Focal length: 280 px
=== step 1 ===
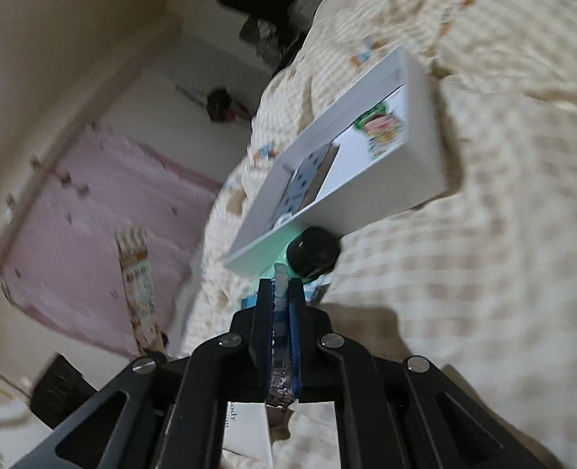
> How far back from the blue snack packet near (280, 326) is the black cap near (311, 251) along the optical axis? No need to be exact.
78 millimeters
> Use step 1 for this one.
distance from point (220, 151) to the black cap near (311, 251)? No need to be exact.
2124 millimeters
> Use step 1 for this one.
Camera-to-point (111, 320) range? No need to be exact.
1330 millimeters
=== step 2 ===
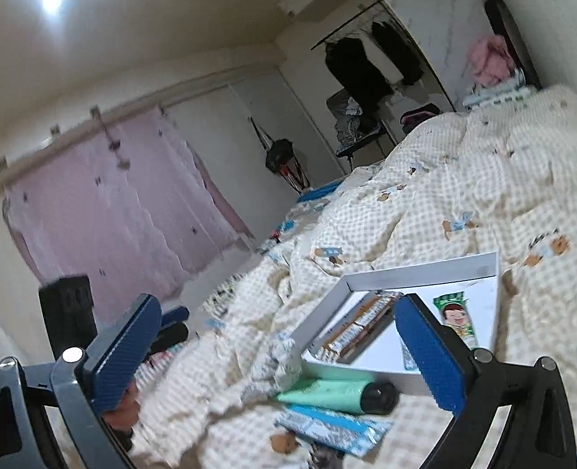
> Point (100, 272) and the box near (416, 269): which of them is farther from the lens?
Point (100, 272)
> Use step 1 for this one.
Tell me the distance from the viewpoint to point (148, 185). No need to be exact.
1676 millimeters
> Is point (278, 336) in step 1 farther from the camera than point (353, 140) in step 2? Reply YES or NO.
NO
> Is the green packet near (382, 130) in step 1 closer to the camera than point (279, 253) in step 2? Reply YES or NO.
YES
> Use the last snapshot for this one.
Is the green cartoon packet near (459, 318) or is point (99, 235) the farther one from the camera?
Point (99, 235)
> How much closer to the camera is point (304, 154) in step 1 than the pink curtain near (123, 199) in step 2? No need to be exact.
1102 millimeters
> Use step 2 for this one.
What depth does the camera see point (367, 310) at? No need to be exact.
357 millimeters
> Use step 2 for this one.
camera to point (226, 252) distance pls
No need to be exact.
1925 millimeters
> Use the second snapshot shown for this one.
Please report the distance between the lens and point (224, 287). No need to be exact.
1365 millimeters
